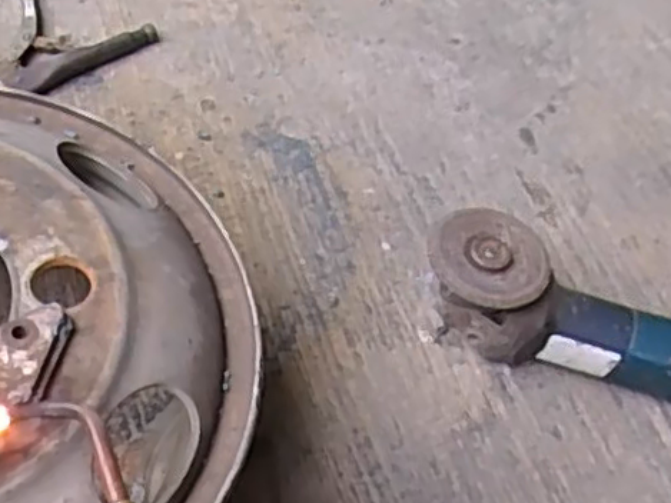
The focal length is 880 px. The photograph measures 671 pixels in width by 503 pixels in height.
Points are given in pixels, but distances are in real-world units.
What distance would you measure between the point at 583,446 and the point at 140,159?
0.42m

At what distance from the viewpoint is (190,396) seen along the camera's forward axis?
19.16 inches

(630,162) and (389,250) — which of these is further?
(630,162)

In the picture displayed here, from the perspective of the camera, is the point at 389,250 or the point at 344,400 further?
the point at 389,250

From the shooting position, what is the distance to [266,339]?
746 millimetres

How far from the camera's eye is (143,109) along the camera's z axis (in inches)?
35.22

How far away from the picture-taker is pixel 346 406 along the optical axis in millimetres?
717

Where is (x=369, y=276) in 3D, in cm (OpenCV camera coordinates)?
(2.9, 2.4, 80.8)

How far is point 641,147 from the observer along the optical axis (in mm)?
967

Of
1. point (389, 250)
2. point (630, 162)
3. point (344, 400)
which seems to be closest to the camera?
point (344, 400)

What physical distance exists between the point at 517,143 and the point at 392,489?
41.3cm

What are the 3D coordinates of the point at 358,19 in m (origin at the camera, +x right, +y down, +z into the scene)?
(0.021, -0.255, 1.034)

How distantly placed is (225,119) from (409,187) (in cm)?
19.5

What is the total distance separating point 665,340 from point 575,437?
0.10m

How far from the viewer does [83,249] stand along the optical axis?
511 mm

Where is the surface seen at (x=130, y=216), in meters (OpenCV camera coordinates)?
(-0.129, -0.022, 0.549)

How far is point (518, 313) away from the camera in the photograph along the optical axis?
71.3 centimetres

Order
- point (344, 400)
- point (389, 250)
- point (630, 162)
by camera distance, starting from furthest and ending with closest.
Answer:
point (630, 162) > point (389, 250) > point (344, 400)

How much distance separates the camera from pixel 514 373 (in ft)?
2.52

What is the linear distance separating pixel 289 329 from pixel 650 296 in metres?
0.33

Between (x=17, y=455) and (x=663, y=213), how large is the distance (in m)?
0.69

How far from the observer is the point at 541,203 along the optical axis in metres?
0.90
